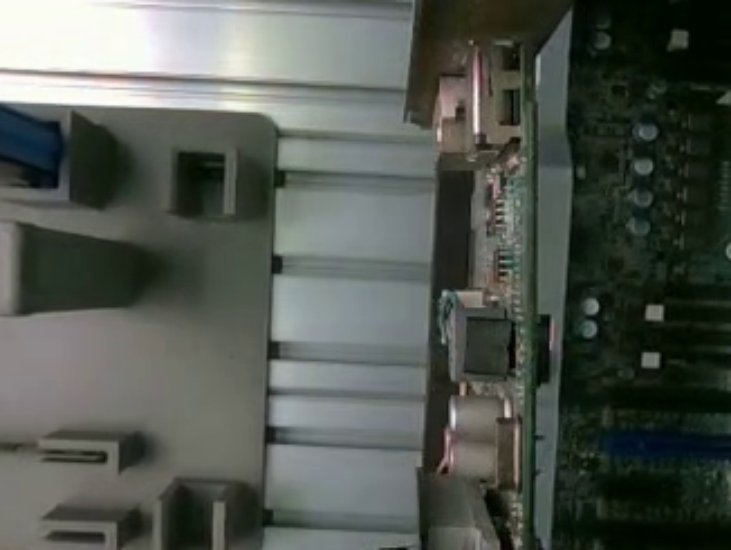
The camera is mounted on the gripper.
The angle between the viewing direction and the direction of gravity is 4°.
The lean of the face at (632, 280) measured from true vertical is 87°.
